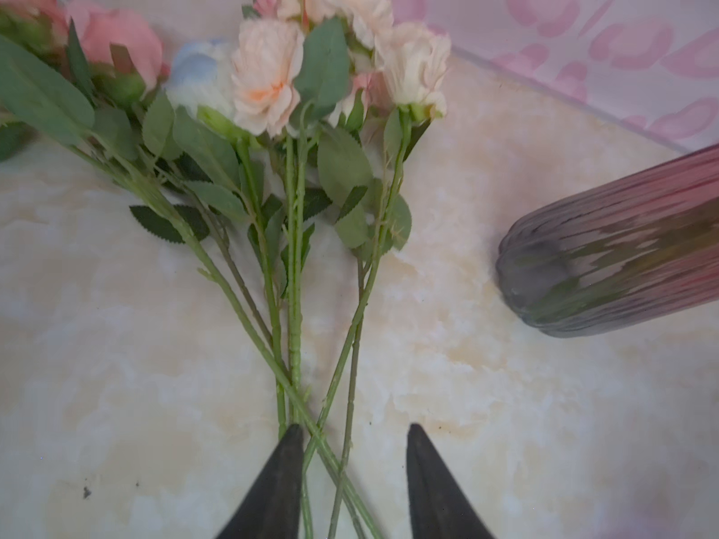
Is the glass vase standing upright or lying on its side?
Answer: The glass vase is lying on its side.
How far is pixel <5, 336> from where the picture was taken?
Answer: 17.7cm
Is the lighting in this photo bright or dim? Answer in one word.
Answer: Dim
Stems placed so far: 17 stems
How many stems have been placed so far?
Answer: 17 stems
Find the distance between the red vase located at <656, 234> and the camera.
Answer: 16.8cm
Checking: how far is the flowers located at <264, 79> from my camera right now?
Answer: 17.7cm
Depth to the counter located at <72, 327>, please.
Answer: 18.6cm
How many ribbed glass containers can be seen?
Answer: Just one
